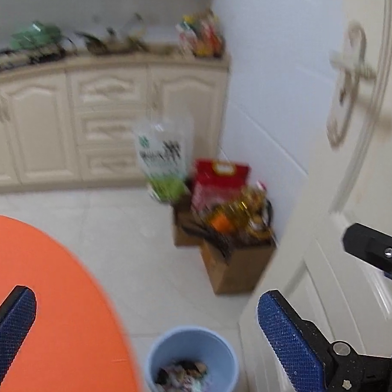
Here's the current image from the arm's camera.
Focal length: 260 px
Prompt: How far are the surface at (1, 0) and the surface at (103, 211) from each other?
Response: 1.71 m

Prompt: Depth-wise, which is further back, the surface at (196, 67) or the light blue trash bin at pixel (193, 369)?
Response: the surface at (196, 67)

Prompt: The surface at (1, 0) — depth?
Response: 1.17 m

